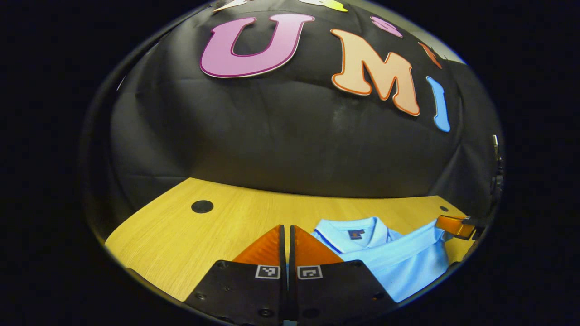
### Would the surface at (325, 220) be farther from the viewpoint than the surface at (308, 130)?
no

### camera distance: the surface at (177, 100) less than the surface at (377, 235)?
no

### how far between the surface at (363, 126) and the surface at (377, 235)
~28.9 centimeters

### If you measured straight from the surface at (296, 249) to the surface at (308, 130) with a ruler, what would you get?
~28.6 centimeters

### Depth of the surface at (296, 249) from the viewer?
~9.5 centimeters

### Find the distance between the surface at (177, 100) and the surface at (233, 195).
~34.5 centimeters

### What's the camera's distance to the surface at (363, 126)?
~31.8 centimeters

